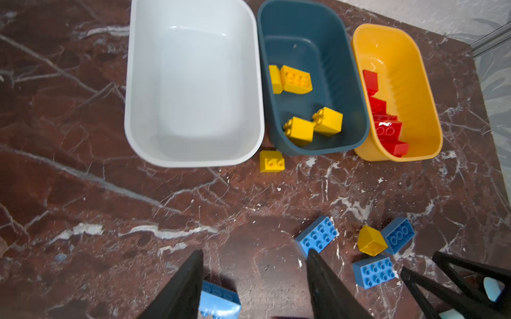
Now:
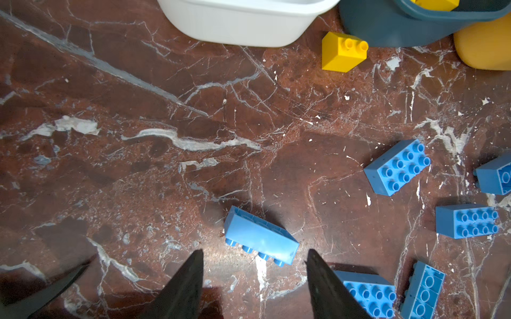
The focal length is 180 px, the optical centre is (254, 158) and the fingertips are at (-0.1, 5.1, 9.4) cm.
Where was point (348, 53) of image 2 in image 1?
[272, 167]
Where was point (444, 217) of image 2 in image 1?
[357, 271]
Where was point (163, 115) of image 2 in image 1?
[149, 215]
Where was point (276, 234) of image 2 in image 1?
[225, 299]
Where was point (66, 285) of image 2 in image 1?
out of view
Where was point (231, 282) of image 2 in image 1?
out of view
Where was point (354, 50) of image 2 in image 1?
[275, 166]
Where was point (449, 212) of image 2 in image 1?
[358, 268]
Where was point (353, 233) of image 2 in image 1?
[289, 290]
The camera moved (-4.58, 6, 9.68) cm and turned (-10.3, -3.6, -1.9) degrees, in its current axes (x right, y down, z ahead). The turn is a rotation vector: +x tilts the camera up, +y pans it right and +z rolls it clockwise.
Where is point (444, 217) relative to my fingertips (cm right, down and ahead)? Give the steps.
In image 1: (357, 271)
Lens distortion: small
Corrected for the turn = (357, 271) rotated by (10.3, 3.6, 1.9) degrees = (359, 236)
Parallax in x = 359 - 444 = -85 px
Pixels from centre = 359 - 254 = 105 px
Depth = (focal length · move right - pixels from centre · move ahead) / parallax = (180 · (-4.58) - 105 · 9.68) / (-85) = (-824.4 - 1016.4) / (-85) = -1840.8 / (-85) = 21.7 cm
Right of the camera ≈ 23.1 cm
Down from the camera ≈ 6.6 cm
From the fingertips = (right, down, depth) - fingertips = (23.1, 6.6, 21.7) - (-0.1, 5.1, 9.4) = (23.2, 1.5, 12.3) cm
Between the fingers? no
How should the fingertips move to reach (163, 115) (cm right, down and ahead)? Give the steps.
In image 1: (149, 215)
Lens distortion: small, but non-square pixels can throw off triangulation
Depth ≈ 16.6 cm
Right of the camera ≈ -8.4 cm
Down from the camera ≈ -3.7 cm
From the fingertips = (right, down, depth) - fingertips = (-8.4, -3.7, 16.6) - (-0.1, 5.1, 9.4) = (-8.3, -8.8, 7.2) cm
Between the fingers? no
